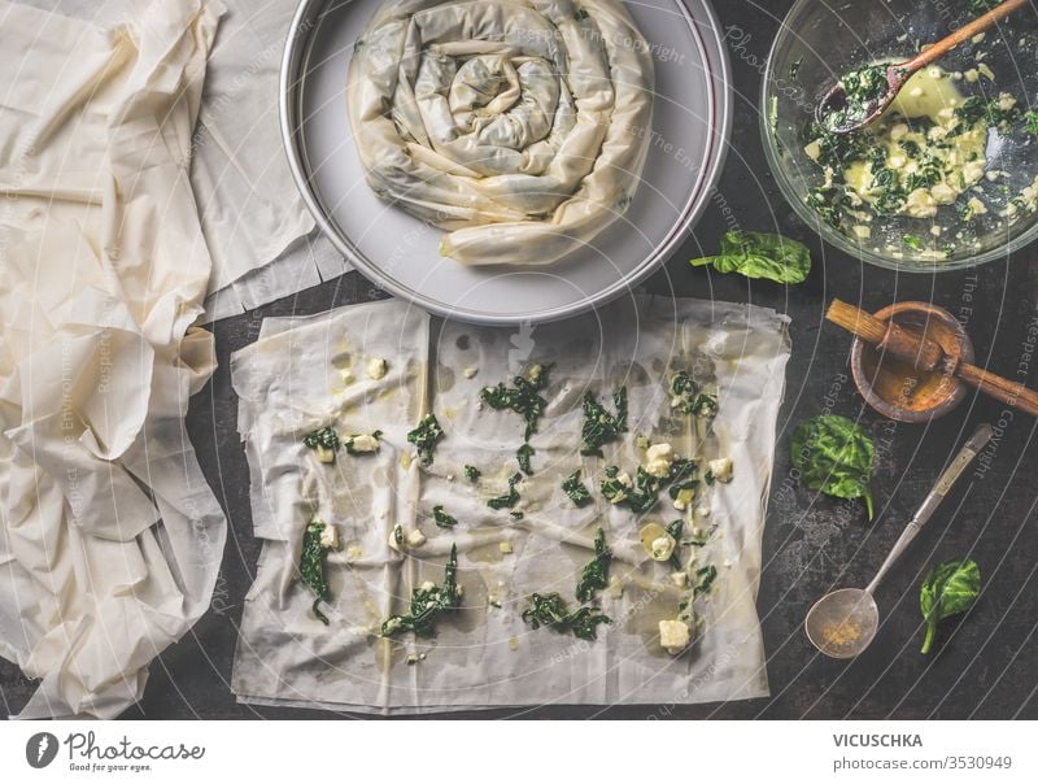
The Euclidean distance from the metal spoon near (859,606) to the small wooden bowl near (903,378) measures fifteen centimetres.
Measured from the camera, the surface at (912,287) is eighty-five centimetres away.
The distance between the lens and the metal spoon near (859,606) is eighty-four centimetres.
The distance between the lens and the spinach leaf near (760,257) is eighty-three centimetres.
